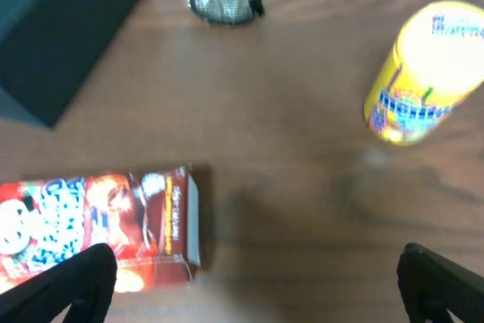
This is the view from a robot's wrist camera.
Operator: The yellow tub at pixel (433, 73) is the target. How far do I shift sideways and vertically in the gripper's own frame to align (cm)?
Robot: Right by 10.2 cm, up by 4.8 cm.
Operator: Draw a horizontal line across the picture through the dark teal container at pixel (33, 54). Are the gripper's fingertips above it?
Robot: No.
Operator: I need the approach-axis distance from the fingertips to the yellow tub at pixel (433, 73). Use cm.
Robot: 10.2 cm.
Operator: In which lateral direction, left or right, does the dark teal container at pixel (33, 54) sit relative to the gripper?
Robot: Left.
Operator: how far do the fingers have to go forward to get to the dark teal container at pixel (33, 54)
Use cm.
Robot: 15.4 cm.
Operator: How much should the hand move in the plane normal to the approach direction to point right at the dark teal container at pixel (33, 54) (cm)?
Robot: Left by 16.6 cm, up by 5.4 cm.
